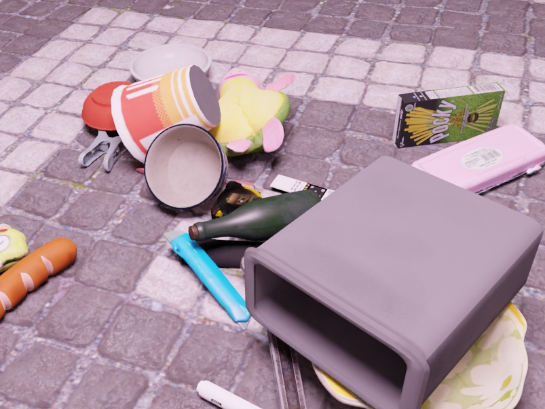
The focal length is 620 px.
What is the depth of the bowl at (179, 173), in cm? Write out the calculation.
Edge pixels: (184, 123), (184, 211)
Physical size across the line of sight ≈ 12.0 cm
Size in pixels = 211 − 123 = 88 px
Depth = focal length × physical size / size in pixels = 620 × 12.0 / 88 = 84.5 cm
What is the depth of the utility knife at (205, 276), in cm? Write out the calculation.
Edge pixels: (172, 230), (248, 321)
Physical size across the line of sight ≈ 14.1 cm
Size in pixels = √((248 − 172)² + (321 − 230)²) = 119 px
Depth = focal length × physical size / size in pixels = 620 × 14.1 / 119 = 73.5 cm
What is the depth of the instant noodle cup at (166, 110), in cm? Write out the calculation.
Edge pixels: (115, 130), (212, 84)
Physical size across the line of sight ≈ 15.7 cm
Size in pixels = √((212 − 115)² + (130 − 84)²) = 107 px
Depth = focal length × physical size / size in pixels = 620 × 15.7 / 107 = 91.0 cm
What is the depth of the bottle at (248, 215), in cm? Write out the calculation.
Edge pixels: (196, 240), (317, 192)
Physical size across the line of sight ≈ 16.2 cm
Size in pixels = √((317 − 196)² + (240 − 192)²) = 130 px
Depth = focal length × physical size / size in pixels = 620 × 16.2 / 130 = 77.3 cm
